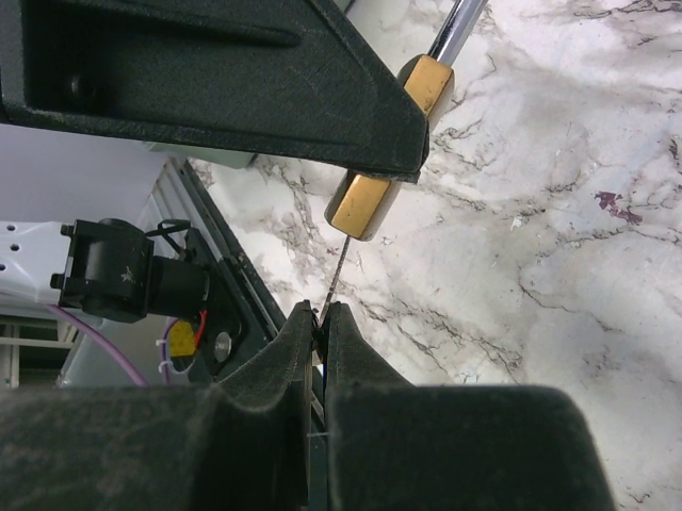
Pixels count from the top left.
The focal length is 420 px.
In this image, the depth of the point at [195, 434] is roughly 35 mm.
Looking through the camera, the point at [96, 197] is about 647 mm away.
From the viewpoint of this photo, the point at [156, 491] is 30 mm away.
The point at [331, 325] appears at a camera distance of 118 mm.
